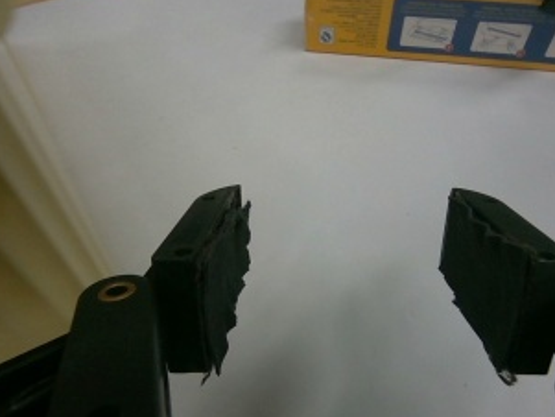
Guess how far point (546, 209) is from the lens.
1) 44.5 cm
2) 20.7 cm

2

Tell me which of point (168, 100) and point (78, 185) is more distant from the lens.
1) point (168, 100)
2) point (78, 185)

1

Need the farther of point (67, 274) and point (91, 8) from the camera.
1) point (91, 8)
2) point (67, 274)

1

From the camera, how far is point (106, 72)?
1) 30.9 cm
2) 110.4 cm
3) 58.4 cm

1

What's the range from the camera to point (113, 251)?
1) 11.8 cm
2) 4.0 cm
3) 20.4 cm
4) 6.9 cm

3

